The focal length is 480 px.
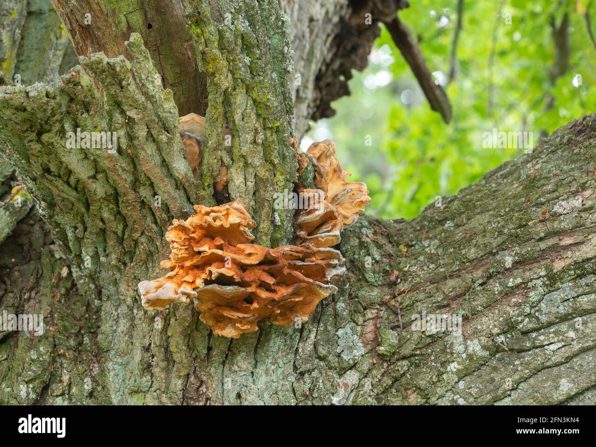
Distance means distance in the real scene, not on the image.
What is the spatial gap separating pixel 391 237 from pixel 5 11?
283cm

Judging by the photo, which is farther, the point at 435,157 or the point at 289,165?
the point at 435,157

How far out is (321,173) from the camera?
267 centimetres

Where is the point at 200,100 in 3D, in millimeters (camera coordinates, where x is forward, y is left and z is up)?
(2571, 517, 655)

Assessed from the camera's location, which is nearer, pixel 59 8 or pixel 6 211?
pixel 59 8

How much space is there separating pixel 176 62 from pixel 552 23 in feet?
19.5

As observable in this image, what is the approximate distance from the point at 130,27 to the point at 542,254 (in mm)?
2175

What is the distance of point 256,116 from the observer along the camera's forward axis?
2326 millimetres

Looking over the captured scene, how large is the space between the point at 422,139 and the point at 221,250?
597 cm

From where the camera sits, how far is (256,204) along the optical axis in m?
2.38

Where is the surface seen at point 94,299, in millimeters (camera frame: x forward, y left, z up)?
(2627, 1104, -410)

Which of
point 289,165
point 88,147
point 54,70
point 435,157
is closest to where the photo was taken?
point 88,147

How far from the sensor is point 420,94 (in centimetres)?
1704

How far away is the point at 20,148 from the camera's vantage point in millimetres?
2094

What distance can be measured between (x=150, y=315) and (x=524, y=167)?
6.97 ft

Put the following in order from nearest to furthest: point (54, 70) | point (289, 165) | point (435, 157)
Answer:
point (289, 165)
point (54, 70)
point (435, 157)

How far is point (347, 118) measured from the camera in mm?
23825

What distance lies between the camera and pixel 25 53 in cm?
323

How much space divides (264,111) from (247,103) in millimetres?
98

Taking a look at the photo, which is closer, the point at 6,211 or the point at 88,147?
the point at 88,147

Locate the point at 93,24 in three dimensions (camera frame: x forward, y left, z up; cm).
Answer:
(223, 94, 92)

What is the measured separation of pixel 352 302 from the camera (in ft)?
8.26

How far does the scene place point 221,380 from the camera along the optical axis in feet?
7.58
